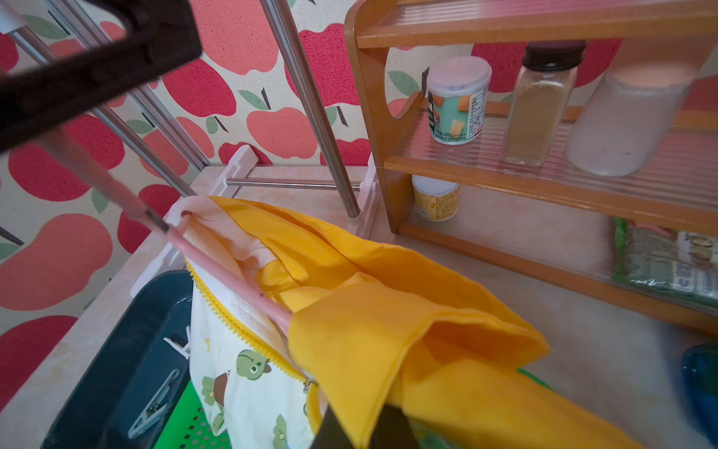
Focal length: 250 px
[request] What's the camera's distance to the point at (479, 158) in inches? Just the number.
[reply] 11.6
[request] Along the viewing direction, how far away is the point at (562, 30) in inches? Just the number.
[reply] 6.1
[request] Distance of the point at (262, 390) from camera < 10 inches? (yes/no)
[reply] yes
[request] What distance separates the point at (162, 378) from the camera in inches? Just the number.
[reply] 15.2
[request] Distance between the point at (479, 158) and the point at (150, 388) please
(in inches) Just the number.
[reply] 22.1
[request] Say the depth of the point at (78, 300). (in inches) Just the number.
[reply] 20.9
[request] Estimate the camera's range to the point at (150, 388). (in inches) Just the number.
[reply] 15.0
